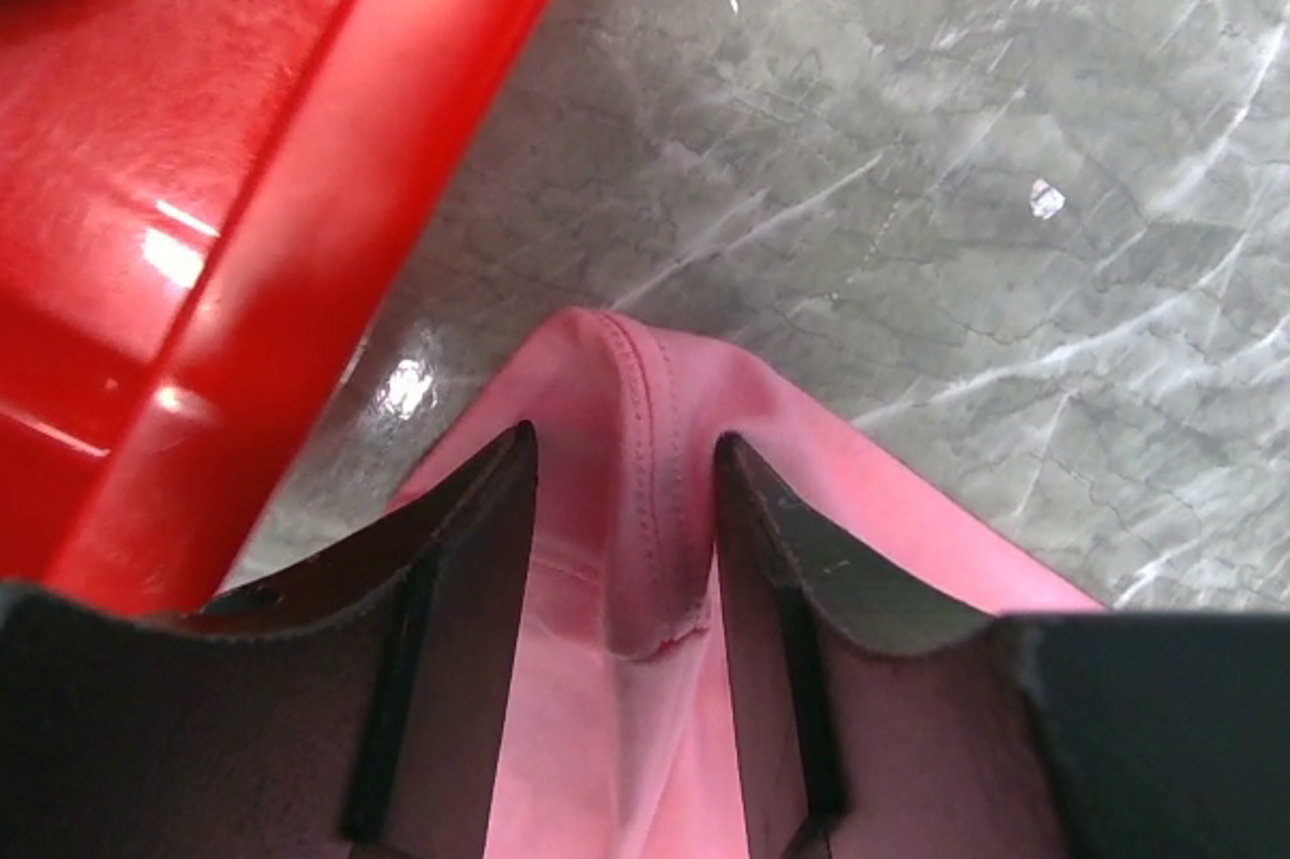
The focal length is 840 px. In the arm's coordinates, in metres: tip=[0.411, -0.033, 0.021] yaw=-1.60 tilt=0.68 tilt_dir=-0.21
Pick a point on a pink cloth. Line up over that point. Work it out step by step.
Pink cloth: pixel (620, 750)
Going straight down, the gripper lands at: (623, 449)
Gap right in the image ≈ 0.000 m
Gap up in the image ≈ -0.065 m
Image right, in the arm's axes = (cos(yaw), sin(yaw)) = (cos(-1.60), sin(-1.60)) = (-0.029, -1.000)
Image up, in the arm's axes = (-sin(yaw), cos(yaw)) = (1.000, -0.029)
Move = gap right × image right + gap up × image up = 0.000 × (-0.029, -1.000) + (-0.065) × (1.000, -0.029) = (-0.065, 0.002) m
New position = tip + move = (0.411, -0.033) + (-0.065, 0.002) = (0.346, -0.031) m
Length of the move = √((-0.065)² + 0.002²) = 0.065 m
Lined up before the move (within 0.02 m)? 0.065 ≥ 0.02, so no
